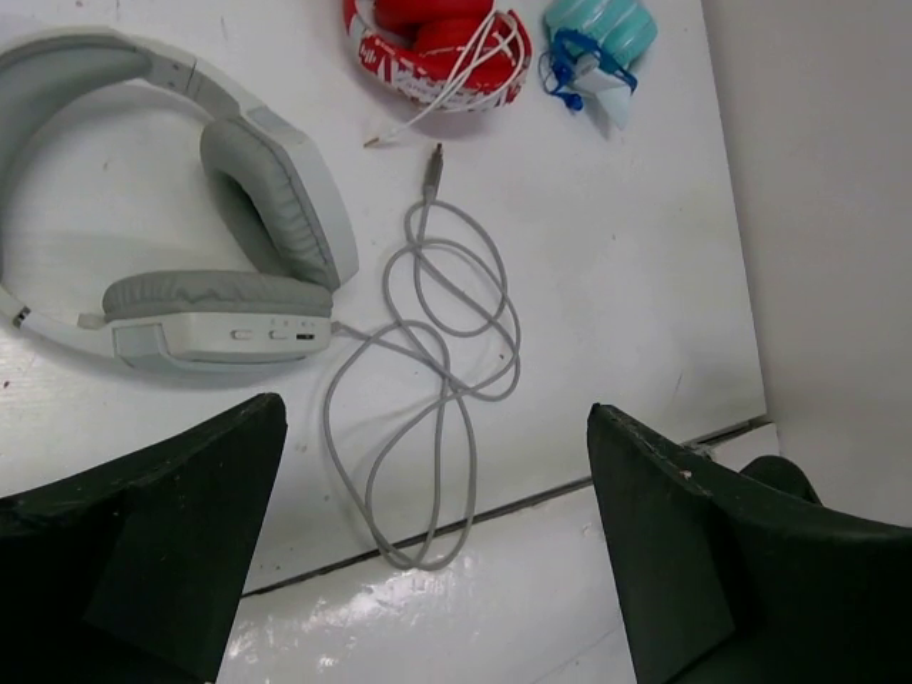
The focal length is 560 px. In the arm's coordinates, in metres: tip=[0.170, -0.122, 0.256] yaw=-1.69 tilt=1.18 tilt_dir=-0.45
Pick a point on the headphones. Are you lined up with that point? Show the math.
Headphones: pixel (210, 321)
Spot straight below the gripper: (195, 428)
Offset right in the picture ≈ -0.019 m (measured in the arm's xy plane; from this camera angle, the point appears right of the landing spot)
Offset up in the picture ≈ 0.049 m
Picture right, in the arm's axes = (cos(yaw), sin(yaw)) = (cos(-1.69), sin(-1.69)) = (-0.119, -0.993)
Picture up, in the arm's axes = (-sin(yaw), cos(yaw)) = (0.993, -0.119)
Move = offset right × picture right + offset up × picture up = -0.019 × (-0.119, -0.993) + 0.049 × (0.993, -0.119) = (0.051, 0.013) m
Goal = tip + move = (0.170, -0.122) + (0.051, 0.013) = (0.221, -0.109) m
Distance to move = √(0.051² + 0.013²) = 0.053 m
Lined up (within 0.02 m)? 0.053 ≥ 0.02, so no
